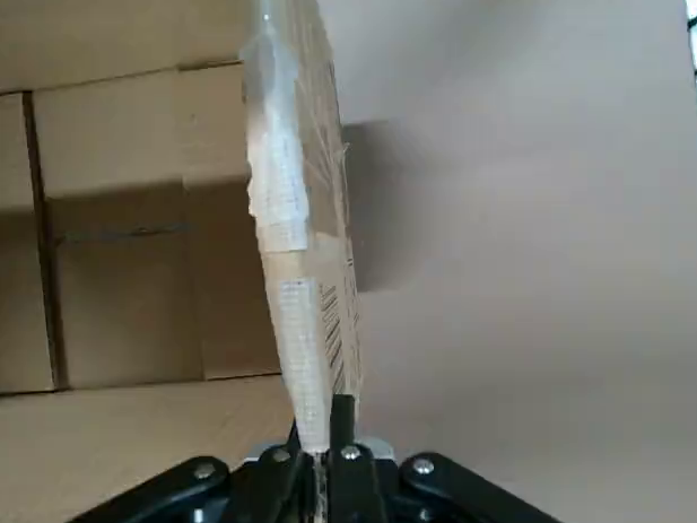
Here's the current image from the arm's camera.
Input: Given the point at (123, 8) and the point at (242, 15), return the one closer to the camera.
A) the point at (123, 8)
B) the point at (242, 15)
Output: B)
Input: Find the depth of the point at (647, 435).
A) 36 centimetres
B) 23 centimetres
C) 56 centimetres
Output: A)
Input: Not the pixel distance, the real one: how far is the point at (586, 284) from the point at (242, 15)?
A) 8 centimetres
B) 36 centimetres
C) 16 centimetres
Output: B)
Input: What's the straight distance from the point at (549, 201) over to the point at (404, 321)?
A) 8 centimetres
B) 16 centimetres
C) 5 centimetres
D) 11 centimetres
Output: B)
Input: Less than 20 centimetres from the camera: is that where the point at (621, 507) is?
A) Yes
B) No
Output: B)
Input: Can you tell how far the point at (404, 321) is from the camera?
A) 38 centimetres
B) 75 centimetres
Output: A)
